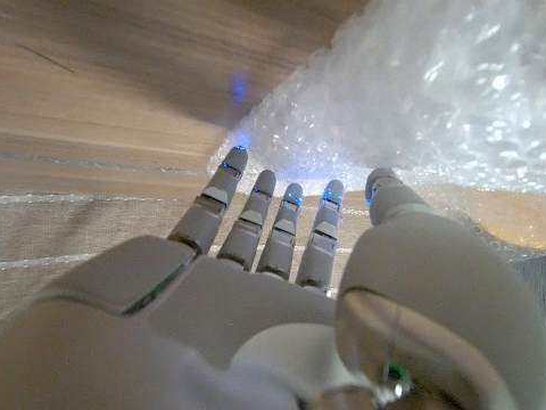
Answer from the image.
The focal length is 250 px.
> What depth would a depth sensor at the camera report for point (13, 224) (centimetres)?
Around 49.2 centimeters
> Which sits closer to the camera, point (108, 44) or point (51, 78), in this frame?
Point (108, 44)
> Could you check which is nearer to the camera, point (448, 352) or point (187, 50)?
Point (448, 352)
> How far from point (316, 271) is point (113, 145) (centimetres)?
Around 21.0 centimeters
> What's the distance between point (108, 44) and point (13, 224) (centimetres)?
Around 55.9 centimeters
> When you look at this photo, can you tell me which of the two, point (316, 271) or point (113, 145), is positioned farther away from the camera that took it?
Point (113, 145)
> How far apart, point to point, are point (187, 50) and point (51, 78) (centimetres)?
Around 7.7 centimeters
